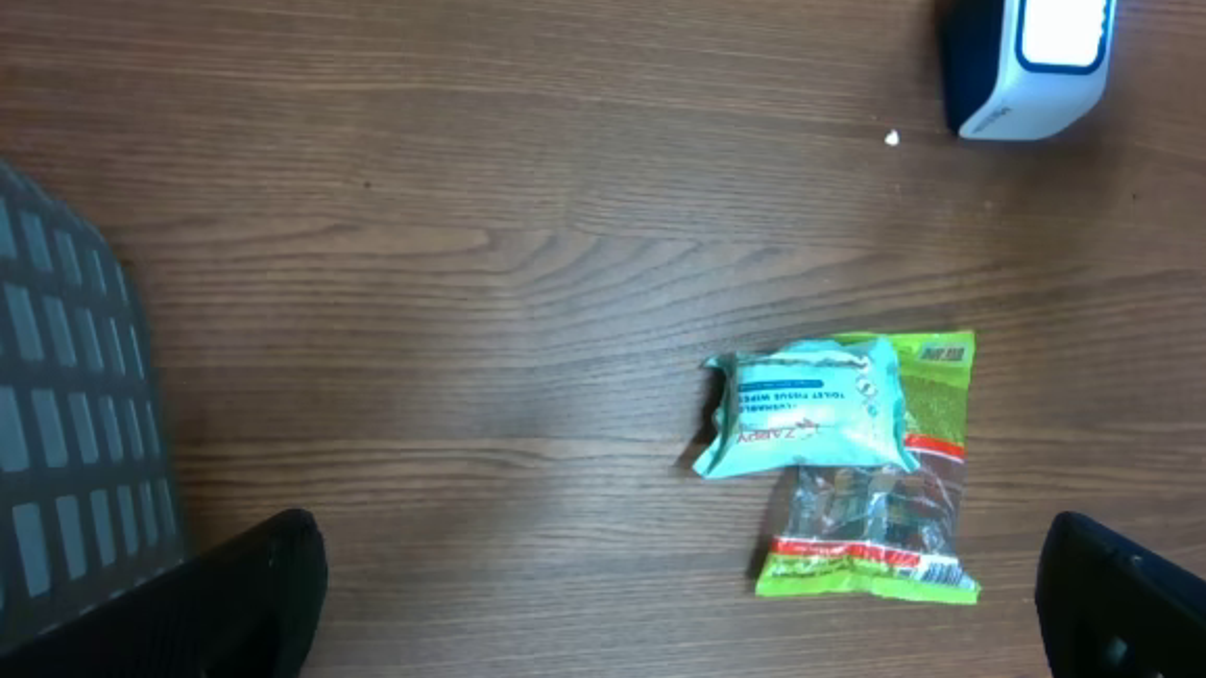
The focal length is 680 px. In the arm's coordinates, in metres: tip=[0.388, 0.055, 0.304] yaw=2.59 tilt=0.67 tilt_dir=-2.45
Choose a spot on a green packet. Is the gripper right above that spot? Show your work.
Green packet: pixel (887, 528)
Where the gripper would land: (534, 456)
Offset right in the image ≈ 0.210 m
Offset up in the image ≈ -0.041 m
Image right, in the arm's axes = (cos(yaw), sin(yaw)) = (cos(2.59), sin(2.59)) = (-0.852, 0.524)
Image up, in the arm's axes = (-sin(yaw), cos(yaw)) = (-0.524, -0.852)
Move = offset right × image right + offset up × image up = 0.210 × (-0.852, 0.524) + (-0.041) × (-0.524, -0.852) = (-0.157, 0.145) m
Target = tip + move = (0.388, 0.055) + (-0.157, 0.145) = (0.231, 0.200) m
Length of the move = √((-0.157)² + 0.145²) = 0.214 m
Lined up (within 0.02 m)? 0.214 ≥ 0.02, so no
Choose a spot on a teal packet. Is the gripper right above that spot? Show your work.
Teal packet: pixel (804, 412)
Where the gripper would land: (534, 456)
Offset right in the image ≈ 0.148 m
Offset up in the image ≈ 0.027 m
Image right, in the arm's axes = (cos(yaw), sin(yaw)) = (cos(2.59), sin(2.59)) = (-0.852, 0.524)
Image up, in the arm's axes = (-sin(yaw), cos(yaw)) = (-0.524, -0.852)
Move = offset right × image right + offset up × image up = 0.148 × (-0.852, 0.524) + 0.027 × (-0.524, -0.852) = (-0.140, 0.055) m
Target = tip + move = (0.388, 0.055) + (-0.140, 0.055) = (0.248, 0.110) m
Length of the move = √((-0.140)² + 0.055²) = 0.150 m
Lined up (within 0.02 m)? 0.150 ≥ 0.02, so no
